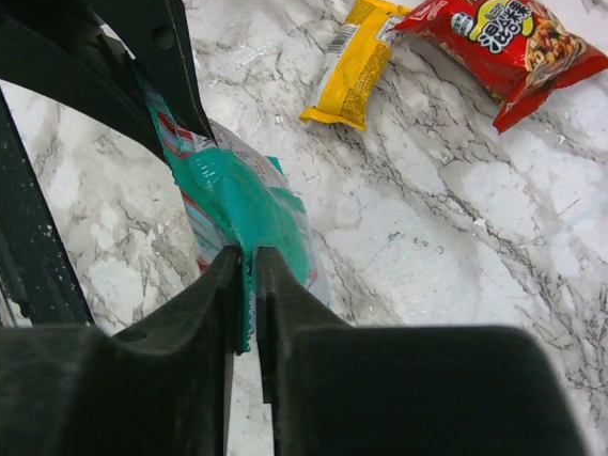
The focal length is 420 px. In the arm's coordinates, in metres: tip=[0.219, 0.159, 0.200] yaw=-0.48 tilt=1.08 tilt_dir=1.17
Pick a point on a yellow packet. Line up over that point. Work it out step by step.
Yellow packet: pixel (357, 56)
Going straight down, the gripper lands at: (248, 253)
Error right in the picture ≈ 0.059 m
Error up in the picture ≈ 0.158 m
Picture right, in the arm's axes = (cos(yaw), sin(yaw)) = (cos(-0.48), sin(-0.48)) = (0.887, -0.462)
Picture up, in the arm's axes = (-sin(yaw), cos(yaw)) = (0.462, 0.887)
Move = error right · picture right + error up · picture up = 0.059 · (0.887, -0.462) + 0.158 · (0.462, 0.887) = (0.125, 0.113) m
Goal = tip + move = (0.219, 0.159) + (0.125, 0.113) = (0.344, 0.272) m
Distance to move = √(0.125² + 0.113²) = 0.169 m
Lined up to begin with (within 0.02 m)? 0.169 ≥ 0.02, so no
